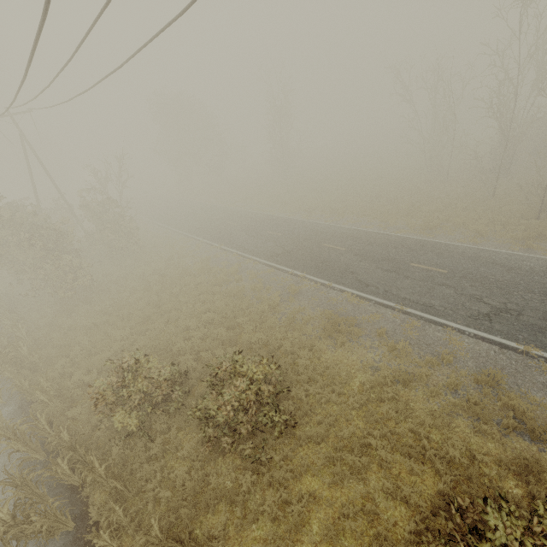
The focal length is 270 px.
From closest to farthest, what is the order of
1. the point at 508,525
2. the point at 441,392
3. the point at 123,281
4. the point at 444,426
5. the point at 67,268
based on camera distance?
the point at 508,525
the point at 444,426
the point at 441,392
the point at 67,268
the point at 123,281

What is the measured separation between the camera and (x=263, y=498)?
7004mm

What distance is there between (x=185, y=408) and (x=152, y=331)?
5.44 m

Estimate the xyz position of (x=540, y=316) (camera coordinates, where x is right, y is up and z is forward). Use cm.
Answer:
(1005, -162, 1029)

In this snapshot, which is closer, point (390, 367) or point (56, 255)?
point (390, 367)

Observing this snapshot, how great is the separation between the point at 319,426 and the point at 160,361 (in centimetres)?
738

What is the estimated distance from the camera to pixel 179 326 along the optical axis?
556 inches

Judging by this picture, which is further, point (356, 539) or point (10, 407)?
point (10, 407)

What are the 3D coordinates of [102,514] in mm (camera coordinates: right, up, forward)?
(-4576, -6480, 7340)

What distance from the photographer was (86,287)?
19.0 metres

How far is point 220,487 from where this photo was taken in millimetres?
7422

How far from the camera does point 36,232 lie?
1667cm

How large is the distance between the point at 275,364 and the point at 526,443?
22.6 feet

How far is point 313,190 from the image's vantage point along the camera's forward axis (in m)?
32.6

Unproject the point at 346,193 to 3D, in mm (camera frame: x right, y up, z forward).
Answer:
(7794, 8524, 29172)

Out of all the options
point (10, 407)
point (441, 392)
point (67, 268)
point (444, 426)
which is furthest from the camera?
point (67, 268)

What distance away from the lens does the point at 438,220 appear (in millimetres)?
18812

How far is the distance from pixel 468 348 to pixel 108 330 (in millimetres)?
16520

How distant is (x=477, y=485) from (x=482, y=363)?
161 inches

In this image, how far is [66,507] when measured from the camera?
7.87 meters
